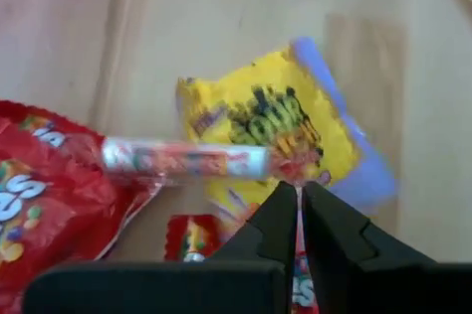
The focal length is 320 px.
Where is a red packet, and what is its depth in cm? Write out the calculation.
Position in the image: (192, 240)
Edges: (166, 237), (219, 237)
Size in pixels = 219 − 166 = 53 px
True size ≈ 2.2 cm
Distance from the camera = focal length × true size ÷ size in pixels = 320 × 2.2 ÷ 53 = 13.3 cm
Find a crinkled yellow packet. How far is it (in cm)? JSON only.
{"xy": [272, 105], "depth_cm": 13.2}
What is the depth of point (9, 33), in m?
0.143
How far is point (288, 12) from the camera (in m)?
0.159
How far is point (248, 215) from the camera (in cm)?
13.1
